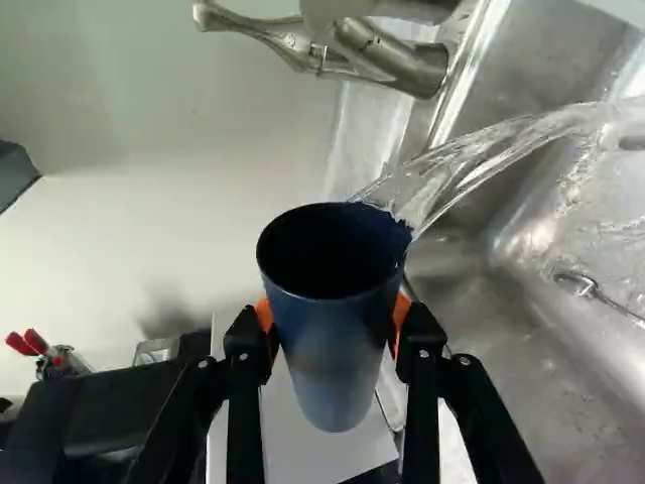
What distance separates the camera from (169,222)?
0.439m

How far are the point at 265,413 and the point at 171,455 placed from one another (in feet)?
1.264

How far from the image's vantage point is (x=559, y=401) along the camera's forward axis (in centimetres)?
27.9

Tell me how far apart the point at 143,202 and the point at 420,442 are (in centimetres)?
49.4

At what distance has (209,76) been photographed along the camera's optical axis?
1.042ft

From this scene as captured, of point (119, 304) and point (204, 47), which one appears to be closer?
point (204, 47)

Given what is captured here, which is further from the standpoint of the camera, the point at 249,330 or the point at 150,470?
the point at 249,330

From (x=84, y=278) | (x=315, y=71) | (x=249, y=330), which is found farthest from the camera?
(x=84, y=278)

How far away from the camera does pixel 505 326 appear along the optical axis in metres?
0.361

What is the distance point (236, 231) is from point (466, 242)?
44.0 cm

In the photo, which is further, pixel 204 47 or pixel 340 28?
pixel 204 47

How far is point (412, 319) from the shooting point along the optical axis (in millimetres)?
128

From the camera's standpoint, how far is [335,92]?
37.4 centimetres

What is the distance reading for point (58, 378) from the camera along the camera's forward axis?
17.27 inches

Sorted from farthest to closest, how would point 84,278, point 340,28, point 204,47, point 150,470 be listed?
1. point 84,278
2. point 204,47
3. point 340,28
4. point 150,470

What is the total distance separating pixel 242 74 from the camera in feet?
1.070

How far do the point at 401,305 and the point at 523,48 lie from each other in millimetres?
314

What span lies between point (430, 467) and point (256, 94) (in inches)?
16.80

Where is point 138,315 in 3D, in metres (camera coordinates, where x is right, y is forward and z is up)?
(-0.461, 0.572, -0.149)

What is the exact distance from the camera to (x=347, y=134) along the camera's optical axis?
1.305ft

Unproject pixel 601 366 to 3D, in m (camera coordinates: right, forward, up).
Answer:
(0.356, 0.305, -0.150)

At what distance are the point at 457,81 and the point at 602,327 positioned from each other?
0.375 metres

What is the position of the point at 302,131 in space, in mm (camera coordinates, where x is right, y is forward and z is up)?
(-47, 399, 201)
